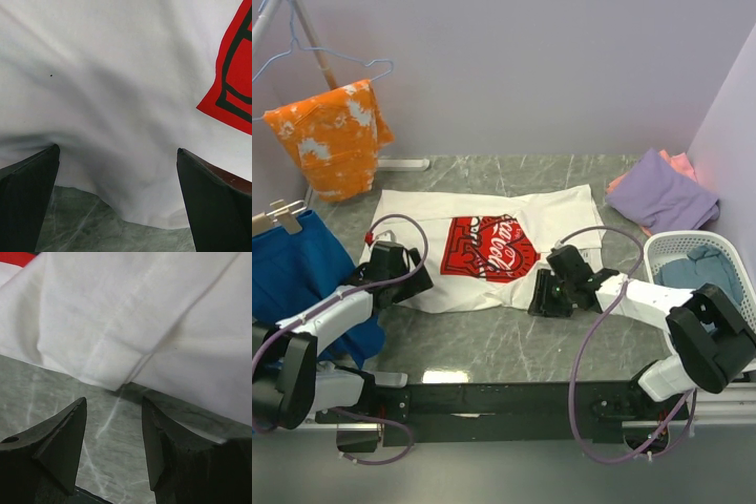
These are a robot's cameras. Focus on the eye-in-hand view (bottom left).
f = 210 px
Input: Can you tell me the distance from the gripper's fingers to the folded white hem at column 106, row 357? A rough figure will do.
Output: The fingertips are 4cm from the folded white hem at column 106, row 357.
